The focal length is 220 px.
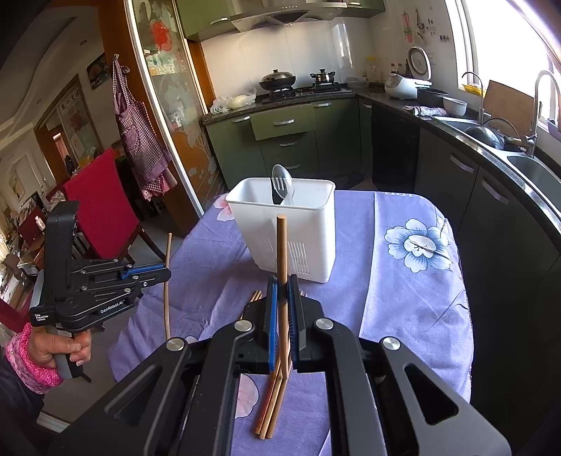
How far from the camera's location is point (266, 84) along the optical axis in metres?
1.526

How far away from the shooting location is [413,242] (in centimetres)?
35.7

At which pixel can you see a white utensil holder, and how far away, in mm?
[309,228], 262 mm

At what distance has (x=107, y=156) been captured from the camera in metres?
0.895

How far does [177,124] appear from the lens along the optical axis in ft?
4.016

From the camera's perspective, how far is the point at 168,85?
107.4 centimetres

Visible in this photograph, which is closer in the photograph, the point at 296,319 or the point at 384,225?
the point at 296,319

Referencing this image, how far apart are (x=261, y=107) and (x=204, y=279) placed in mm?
1503

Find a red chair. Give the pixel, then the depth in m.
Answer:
(102, 207), 0.923 m

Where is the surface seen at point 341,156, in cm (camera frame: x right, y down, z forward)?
(55.5, -66.2, 177.8)

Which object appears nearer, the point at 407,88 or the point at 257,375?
the point at 257,375

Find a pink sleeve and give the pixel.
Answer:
(28, 369)

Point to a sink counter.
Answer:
(491, 147)

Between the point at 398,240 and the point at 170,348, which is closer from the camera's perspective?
the point at 170,348

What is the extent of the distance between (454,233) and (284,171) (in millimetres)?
794

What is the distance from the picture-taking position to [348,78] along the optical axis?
171.7 centimetres

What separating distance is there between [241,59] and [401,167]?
1.792m

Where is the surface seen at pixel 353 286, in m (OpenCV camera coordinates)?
(0.120, 0.087, 0.325)

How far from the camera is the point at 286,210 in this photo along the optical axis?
255 mm

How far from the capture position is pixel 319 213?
24.1cm

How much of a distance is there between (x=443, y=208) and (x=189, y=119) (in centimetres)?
170.4
